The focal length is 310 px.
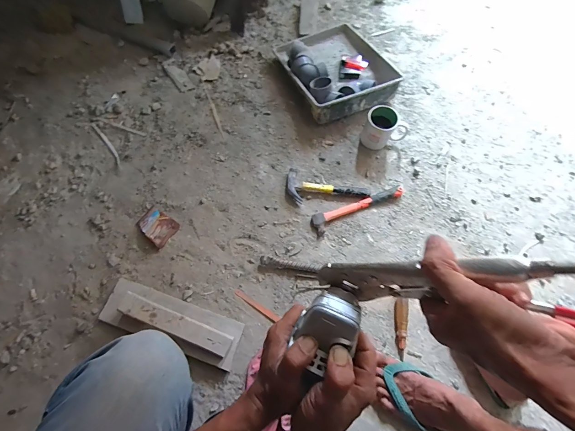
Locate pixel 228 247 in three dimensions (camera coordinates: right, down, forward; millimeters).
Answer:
(-149, 81, 772)

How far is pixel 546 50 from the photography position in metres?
1.041

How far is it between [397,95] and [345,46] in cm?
25.1

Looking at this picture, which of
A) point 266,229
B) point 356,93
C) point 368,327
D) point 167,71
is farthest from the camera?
point 167,71

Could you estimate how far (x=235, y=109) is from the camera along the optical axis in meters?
0.957

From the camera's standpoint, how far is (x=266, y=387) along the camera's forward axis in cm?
32.4

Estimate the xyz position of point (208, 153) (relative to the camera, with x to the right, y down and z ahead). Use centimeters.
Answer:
(-23.2, -18.2, 89.1)

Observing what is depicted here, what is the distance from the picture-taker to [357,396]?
0.312m

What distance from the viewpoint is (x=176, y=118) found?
0.925 metres

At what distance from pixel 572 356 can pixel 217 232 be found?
2.293 ft

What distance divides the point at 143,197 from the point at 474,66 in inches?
44.09

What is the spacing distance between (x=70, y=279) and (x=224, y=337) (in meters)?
0.412

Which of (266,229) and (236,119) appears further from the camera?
(236,119)

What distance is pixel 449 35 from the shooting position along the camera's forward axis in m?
1.066

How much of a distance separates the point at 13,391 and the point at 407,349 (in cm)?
84.9

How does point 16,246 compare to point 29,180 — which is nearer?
point 16,246

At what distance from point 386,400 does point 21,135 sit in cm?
121.7

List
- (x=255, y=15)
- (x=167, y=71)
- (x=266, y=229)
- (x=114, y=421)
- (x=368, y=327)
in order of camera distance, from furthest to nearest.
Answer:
(x=255, y=15), (x=167, y=71), (x=266, y=229), (x=368, y=327), (x=114, y=421)

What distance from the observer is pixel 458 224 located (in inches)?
31.99

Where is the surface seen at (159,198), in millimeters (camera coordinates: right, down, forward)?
(-351, -47, 828)

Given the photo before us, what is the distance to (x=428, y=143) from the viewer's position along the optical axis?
0.903 m

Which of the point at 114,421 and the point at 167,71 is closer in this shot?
the point at 114,421

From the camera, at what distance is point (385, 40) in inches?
42.40
